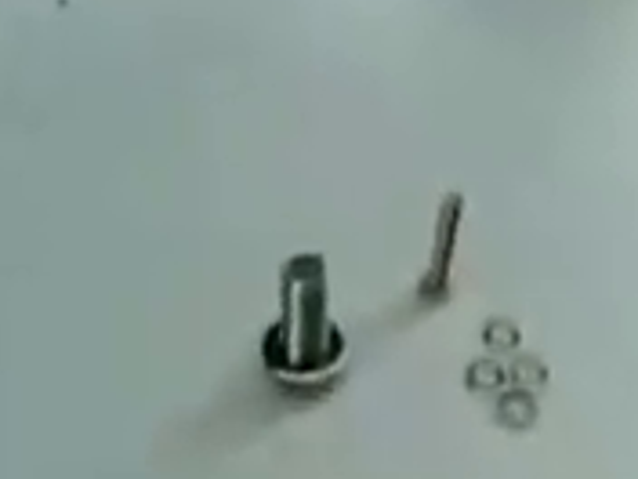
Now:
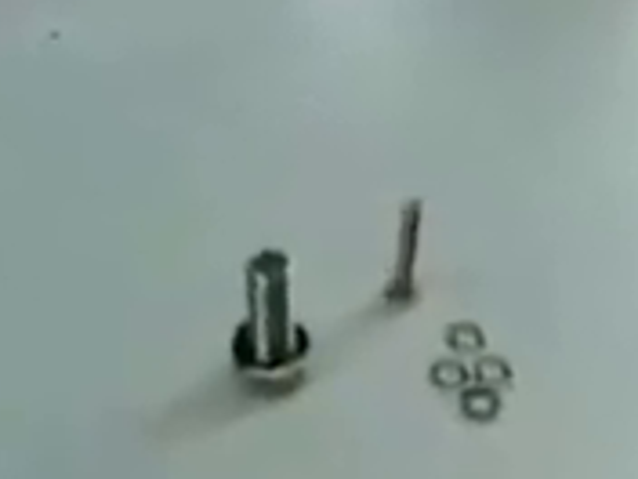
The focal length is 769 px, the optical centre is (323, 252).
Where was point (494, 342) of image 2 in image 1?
[530, 341]
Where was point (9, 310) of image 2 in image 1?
[24, 305]
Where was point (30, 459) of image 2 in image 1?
[53, 468]
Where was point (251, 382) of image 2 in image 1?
[282, 385]
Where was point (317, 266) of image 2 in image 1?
[345, 258]
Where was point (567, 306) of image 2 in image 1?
[601, 303]
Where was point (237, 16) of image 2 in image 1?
out of view
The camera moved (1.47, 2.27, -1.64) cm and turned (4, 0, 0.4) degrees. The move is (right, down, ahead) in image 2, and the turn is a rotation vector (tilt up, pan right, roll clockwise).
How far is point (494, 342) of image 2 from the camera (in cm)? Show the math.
Match in image 1: (530, 341)
Lens distortion: small
Without the rotation = (530, 341) rotated by (-4, 0, -0.4) degrees = (533, 394)
Parallax in y = 394 - 342 = 52 px
Pixels from centre = 394 - 252 = 142 px
Depth = (focal length * move down - pixels from centre * move ahead) / parallax = (769 * 2.27 - 142 * (-1.64)) / 52 = (1745.63 - (-232.88)) / 52 = 1978.51 / 52 = 38.0 cm
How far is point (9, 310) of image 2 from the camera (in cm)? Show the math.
Match in image 1: (24, 305)
Lens distortion: too large to triangulate
Depth: about 38.0 cm
